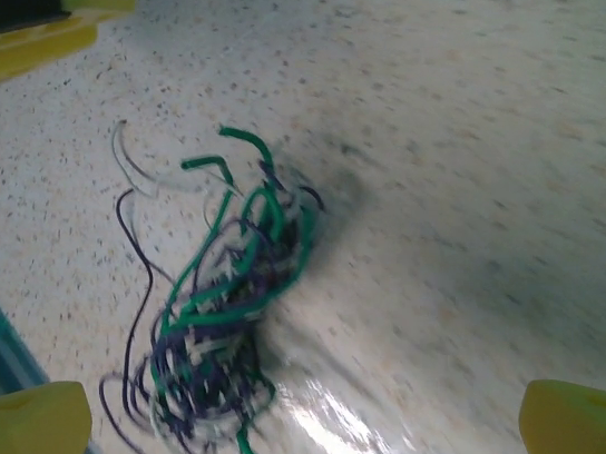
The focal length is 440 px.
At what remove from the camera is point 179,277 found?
0.21m

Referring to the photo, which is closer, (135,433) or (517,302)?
(517,302)

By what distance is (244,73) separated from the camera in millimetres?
206

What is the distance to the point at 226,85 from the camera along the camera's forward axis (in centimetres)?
20.9

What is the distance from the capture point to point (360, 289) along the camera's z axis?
17.1 centimetres

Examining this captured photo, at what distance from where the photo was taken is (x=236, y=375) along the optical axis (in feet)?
0.57

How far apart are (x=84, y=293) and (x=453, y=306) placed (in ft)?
0.61

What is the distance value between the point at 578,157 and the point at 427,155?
50 millimetres

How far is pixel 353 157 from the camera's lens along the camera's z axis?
0.587ft

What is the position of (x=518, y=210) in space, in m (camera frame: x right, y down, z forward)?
(0.075, -0.006, 0.152)

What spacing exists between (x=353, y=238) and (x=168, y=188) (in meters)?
0.10

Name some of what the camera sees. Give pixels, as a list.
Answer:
- cables [222,305]

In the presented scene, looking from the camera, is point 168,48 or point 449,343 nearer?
point 449,343

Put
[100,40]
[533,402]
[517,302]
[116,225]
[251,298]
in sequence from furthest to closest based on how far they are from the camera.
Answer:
[100,40], [116,225], [251,298], [517,302], [533,402]

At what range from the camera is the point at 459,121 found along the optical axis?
164 millimetres

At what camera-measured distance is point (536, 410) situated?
0.09 metres

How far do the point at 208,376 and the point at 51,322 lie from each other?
125mm

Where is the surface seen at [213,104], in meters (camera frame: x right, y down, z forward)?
(-0.043, -0.059, 0.211)
